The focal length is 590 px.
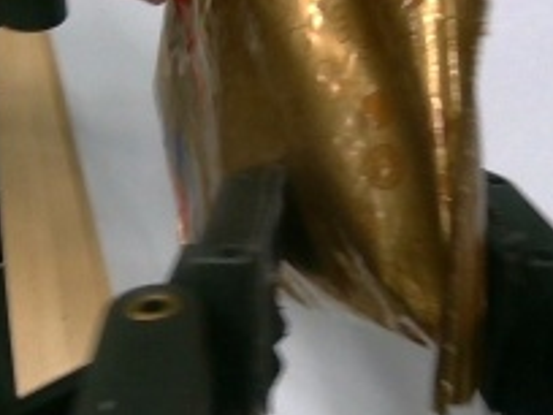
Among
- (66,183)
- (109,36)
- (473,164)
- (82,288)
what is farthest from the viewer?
(109,36)

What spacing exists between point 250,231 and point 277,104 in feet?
0.082

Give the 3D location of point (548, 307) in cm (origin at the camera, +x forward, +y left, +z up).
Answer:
(7.4, -3.5, -1.3)

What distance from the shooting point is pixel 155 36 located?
403mm

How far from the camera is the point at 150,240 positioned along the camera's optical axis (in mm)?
309

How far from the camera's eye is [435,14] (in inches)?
2.91

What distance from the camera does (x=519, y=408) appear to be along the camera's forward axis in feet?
0.264

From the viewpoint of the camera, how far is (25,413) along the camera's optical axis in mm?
69

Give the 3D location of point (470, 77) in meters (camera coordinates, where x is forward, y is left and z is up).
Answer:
(0.076, -0.025, 0.017)

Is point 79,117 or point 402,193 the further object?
point 79,117

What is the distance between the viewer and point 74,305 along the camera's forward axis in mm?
305

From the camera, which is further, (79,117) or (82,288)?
(79,117)

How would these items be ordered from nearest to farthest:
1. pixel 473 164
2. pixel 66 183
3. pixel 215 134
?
pixel 473 164 → pixel 215 134 → pixel 66 183

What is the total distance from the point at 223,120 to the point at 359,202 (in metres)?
0.053

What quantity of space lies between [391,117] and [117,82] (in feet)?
1.076

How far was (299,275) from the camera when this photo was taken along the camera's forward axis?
0.111 meters

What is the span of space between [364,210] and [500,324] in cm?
2.4

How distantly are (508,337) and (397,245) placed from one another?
1.9 cm

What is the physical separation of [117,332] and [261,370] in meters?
0.021

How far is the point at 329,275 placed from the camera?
97mm

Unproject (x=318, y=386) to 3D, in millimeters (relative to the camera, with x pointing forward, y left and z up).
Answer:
(260, -19, -78)

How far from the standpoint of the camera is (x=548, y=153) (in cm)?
32.5

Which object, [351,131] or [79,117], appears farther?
[79,117]
